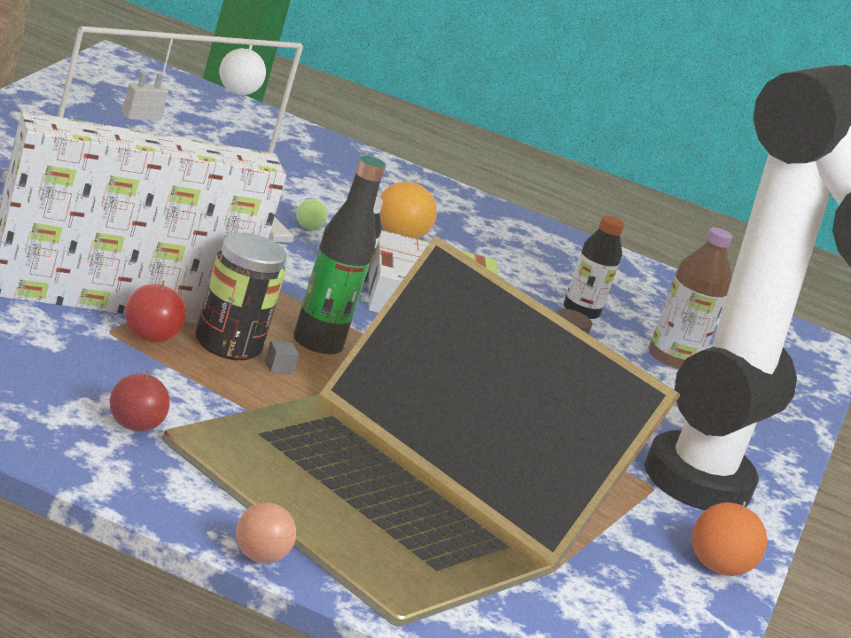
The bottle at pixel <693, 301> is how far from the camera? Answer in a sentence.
Measured from the camera, the bottle at pixel <693, 301> is 8.9 feet away.
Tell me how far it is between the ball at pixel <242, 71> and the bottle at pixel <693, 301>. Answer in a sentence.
The estimated distance from the bottle at pixel <693, 301> to the ball at pixel <242, 71> is 2.0 feet.
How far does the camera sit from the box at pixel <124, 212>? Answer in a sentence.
From the viewpoint of this photo, the box at pixel <124, 212> is 7.8 feet away.
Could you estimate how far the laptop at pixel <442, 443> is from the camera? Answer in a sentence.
The z-distance from the camera to the laptop at pixel <442, 443> is 7.5 feet.
